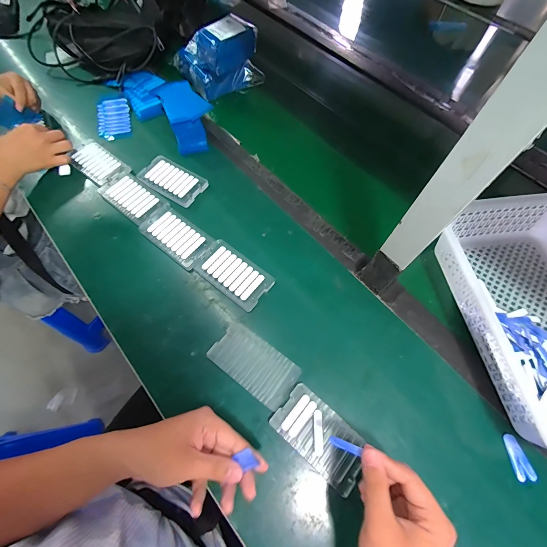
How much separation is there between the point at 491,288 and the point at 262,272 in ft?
1.241

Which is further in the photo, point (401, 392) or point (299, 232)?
point (299, 232)

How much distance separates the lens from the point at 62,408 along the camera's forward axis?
103.1 centimetres

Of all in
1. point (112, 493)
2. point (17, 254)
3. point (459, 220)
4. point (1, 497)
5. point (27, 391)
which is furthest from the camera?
point (27, 391)

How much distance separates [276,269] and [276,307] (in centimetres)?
6.4

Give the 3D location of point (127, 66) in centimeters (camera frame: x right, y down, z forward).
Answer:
(-32.7, -46.3, 64.4)

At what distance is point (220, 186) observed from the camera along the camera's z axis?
545 mm

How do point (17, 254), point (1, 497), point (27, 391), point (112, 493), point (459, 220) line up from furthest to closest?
point (27, 391), point (17, 254), point (459, 220), point (112, 493), point (1, 497)

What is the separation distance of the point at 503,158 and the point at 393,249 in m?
0.162

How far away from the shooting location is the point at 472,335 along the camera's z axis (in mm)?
417

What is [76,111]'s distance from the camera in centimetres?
66.0

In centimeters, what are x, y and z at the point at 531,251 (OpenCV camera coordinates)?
(45.5, -3.8, 50.2)

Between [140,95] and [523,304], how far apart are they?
84.5cm

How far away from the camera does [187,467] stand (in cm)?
29.1

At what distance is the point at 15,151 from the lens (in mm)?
502

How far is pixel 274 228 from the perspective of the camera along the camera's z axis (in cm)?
50.9

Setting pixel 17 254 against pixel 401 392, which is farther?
pixel 17 254

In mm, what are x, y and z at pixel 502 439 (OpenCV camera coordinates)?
(302, 219, 375)

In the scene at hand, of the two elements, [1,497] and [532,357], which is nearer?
[1,497]

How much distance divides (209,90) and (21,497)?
0.736 m

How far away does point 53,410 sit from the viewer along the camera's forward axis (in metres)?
1.024

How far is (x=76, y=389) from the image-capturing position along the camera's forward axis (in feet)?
3.458

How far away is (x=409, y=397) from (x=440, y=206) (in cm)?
27.2
